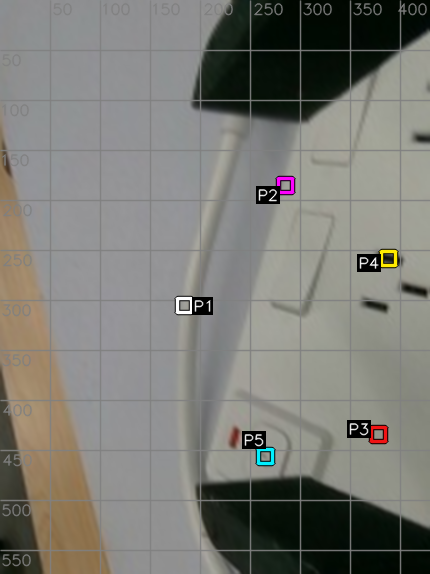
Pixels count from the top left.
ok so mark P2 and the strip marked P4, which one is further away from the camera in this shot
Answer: mark P2
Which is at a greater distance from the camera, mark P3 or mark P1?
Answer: mark P1
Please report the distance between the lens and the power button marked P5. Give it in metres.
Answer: 0.160
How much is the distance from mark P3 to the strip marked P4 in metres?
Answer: 0.047
